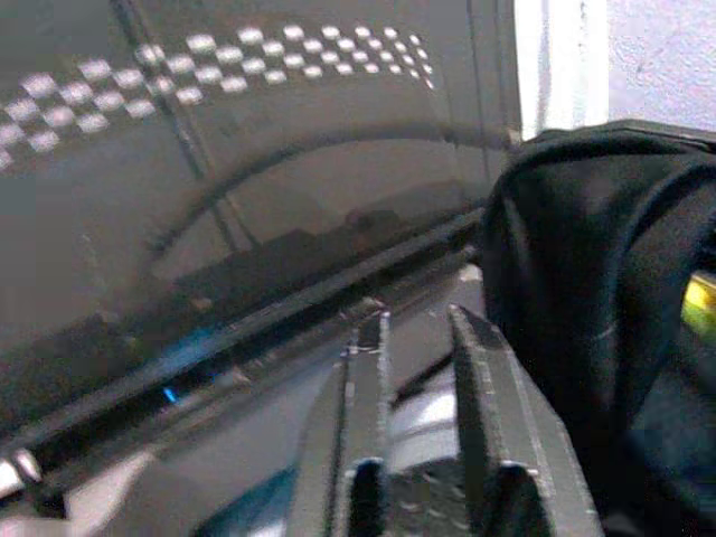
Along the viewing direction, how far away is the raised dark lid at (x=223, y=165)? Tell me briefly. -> Looks like 0.243 metres.
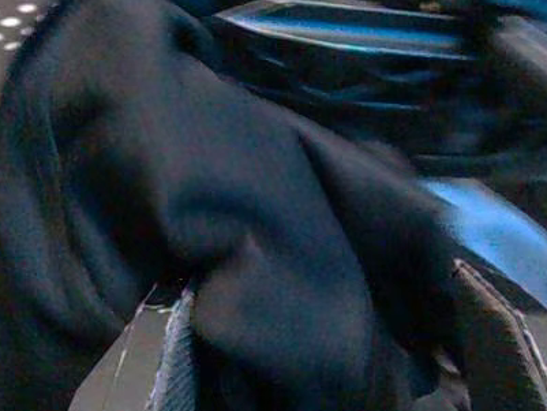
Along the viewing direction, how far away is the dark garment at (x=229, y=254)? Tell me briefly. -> Looks like 0.092 metres.
